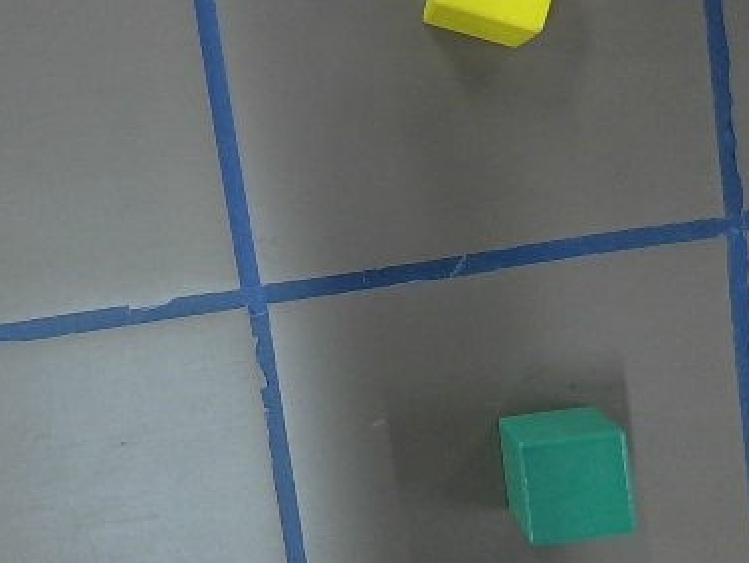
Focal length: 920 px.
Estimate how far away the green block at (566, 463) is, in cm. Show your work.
Physical span ≈ 6.2 cm
Edges: (560, 410), (576, 540)
Span in pixels = √((576 − 560)² + (540 − 410)²) = 131 px
Depth = focal length × physical span ÷ span in pixels = 920 × 6.2 ÷ 131 = 43.5 cm
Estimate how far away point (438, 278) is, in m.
0.455
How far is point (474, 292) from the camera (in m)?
0.456
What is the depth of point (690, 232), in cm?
45.2
